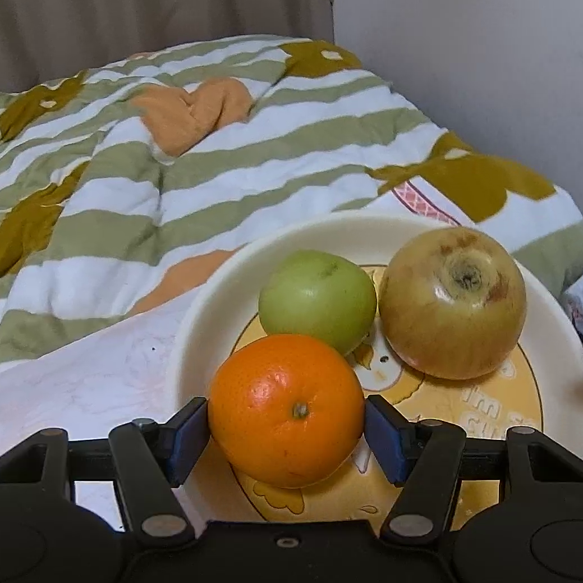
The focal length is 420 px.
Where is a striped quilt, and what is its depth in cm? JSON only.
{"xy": [55, 211], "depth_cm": 50.0}
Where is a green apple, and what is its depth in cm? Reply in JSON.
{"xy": [317, 295], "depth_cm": 17.4}
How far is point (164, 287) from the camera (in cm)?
44.2
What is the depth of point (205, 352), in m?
0.185
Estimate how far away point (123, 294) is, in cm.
45.2
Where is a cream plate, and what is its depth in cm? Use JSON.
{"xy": [541, 386], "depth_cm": 18.8}
